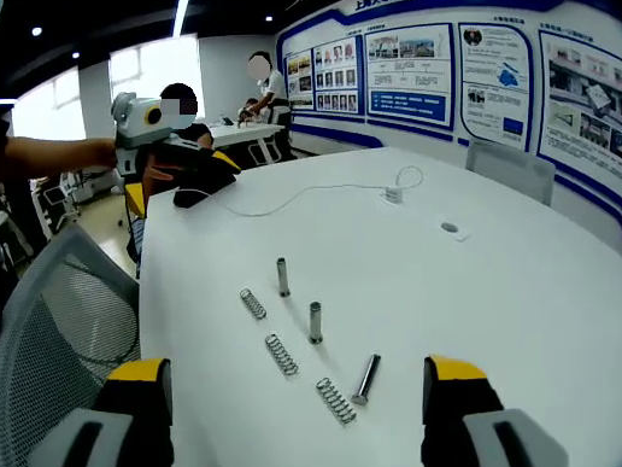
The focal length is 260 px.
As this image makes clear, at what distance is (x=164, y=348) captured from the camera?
25.7cm

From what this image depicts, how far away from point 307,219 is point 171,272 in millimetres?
297

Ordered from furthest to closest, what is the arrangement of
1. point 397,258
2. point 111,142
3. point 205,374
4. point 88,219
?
point 88,219
point 397,258
point 111,142
point 205,374

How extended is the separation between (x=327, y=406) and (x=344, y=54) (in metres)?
3.58

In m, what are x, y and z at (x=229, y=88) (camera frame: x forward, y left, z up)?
(4.006, 1.475, 2.709)

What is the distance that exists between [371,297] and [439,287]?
0.11m

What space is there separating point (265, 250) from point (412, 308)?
0.868 ft

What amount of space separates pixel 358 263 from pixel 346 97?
3.25 meters

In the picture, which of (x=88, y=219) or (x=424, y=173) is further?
(x=88, y=219)

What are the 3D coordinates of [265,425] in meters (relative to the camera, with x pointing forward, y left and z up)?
(0.185, 0.040, -0.178)

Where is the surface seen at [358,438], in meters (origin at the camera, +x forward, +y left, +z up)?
(0.171, -0.046, -0.183)

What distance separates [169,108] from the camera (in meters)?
0.28

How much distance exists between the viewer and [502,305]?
11.54 inches

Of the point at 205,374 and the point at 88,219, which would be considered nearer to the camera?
the point at 205,374

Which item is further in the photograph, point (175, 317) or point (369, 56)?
point (369, 56)

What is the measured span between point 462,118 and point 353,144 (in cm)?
167.4

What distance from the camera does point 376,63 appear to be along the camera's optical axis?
2.36 m

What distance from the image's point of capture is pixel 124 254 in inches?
73.53

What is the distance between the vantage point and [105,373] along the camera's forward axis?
0.683 feet

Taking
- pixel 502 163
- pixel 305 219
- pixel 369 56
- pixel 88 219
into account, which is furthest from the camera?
pixel 88 219

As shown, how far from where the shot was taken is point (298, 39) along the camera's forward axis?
3.37 meters

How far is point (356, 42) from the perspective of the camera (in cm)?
246.0

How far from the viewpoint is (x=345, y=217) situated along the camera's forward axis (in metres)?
0.55
